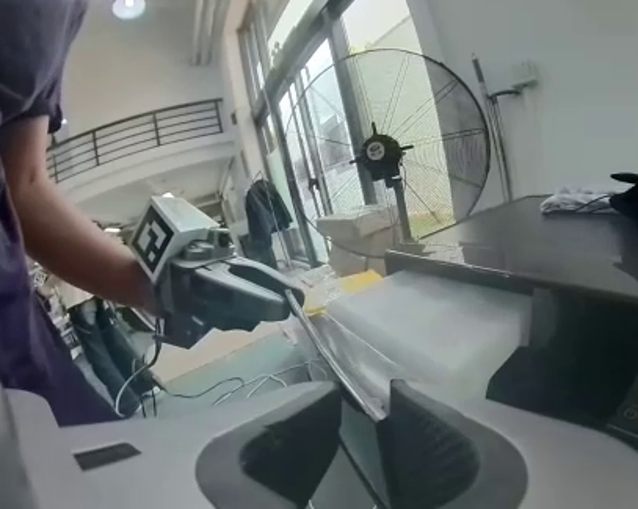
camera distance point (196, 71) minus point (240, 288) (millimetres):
4033
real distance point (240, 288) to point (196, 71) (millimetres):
6227
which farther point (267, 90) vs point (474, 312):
point (267, 90)
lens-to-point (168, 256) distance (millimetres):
225
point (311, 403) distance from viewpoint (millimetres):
85
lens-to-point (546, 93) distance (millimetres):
456
